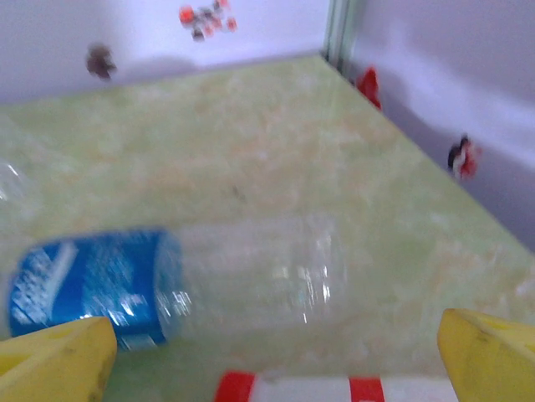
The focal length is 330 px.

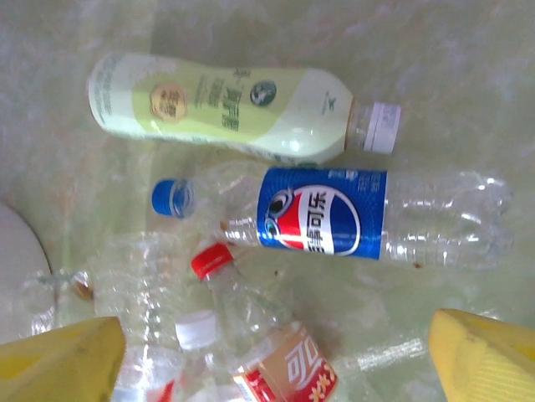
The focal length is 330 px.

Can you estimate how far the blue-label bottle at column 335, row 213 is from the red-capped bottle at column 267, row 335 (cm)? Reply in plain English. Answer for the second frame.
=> Roughly 10.0 centimeters.
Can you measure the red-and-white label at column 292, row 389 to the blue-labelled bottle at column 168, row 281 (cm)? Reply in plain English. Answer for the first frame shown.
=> Best guess: 8.7 centimeters.
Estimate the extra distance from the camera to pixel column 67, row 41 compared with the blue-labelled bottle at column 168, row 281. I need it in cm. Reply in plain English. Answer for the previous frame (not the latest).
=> Roughly 19.6 centimeters.
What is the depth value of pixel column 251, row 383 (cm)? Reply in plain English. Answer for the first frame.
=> Roughly 16.0 centimeters.
